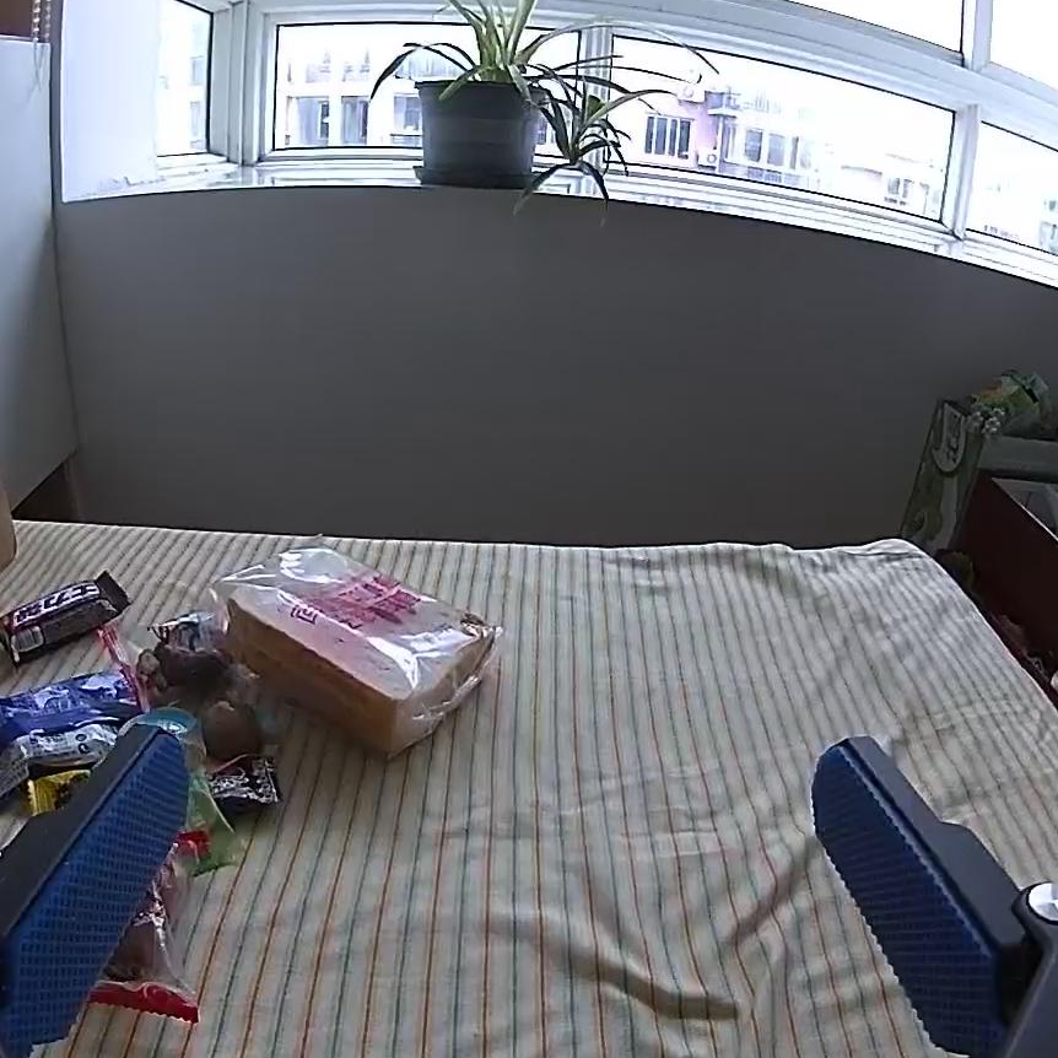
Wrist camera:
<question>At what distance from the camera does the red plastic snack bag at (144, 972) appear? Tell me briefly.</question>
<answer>193 millimeters.</answer>
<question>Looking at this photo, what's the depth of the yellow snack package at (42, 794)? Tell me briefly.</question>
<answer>About 251 millimeters from the camera.</answer>
